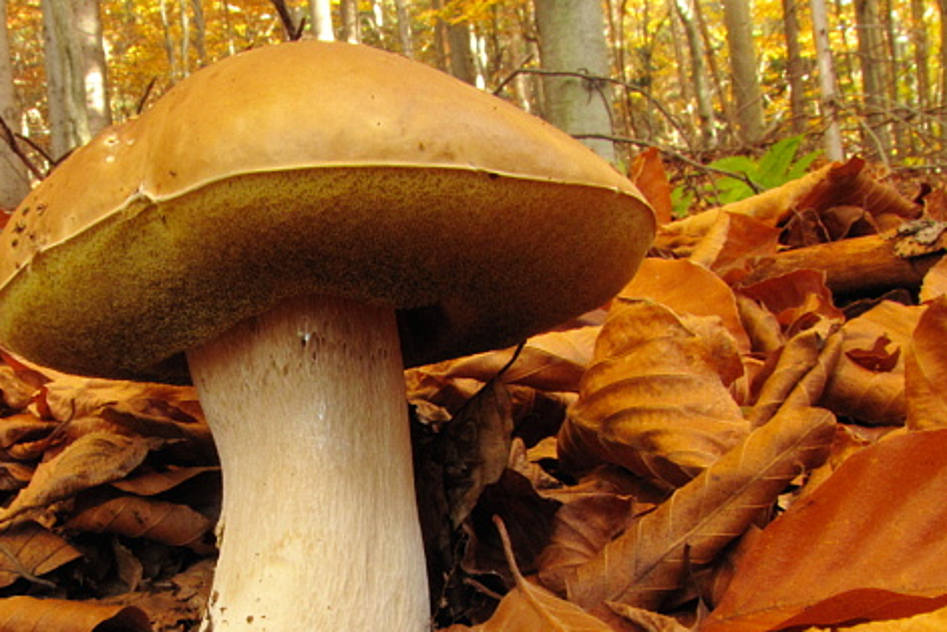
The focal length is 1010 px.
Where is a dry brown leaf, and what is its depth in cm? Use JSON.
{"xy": [704, 512], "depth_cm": 22.7}
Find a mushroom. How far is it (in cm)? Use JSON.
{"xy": [312, 321], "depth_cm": 24.2}
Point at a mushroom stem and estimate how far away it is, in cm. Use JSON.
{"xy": [306, 510], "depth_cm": 24.2}
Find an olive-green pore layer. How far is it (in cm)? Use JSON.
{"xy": [334, 250], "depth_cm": 21.0}
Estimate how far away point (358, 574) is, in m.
0.240
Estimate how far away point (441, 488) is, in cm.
28.0
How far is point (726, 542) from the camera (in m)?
0.224
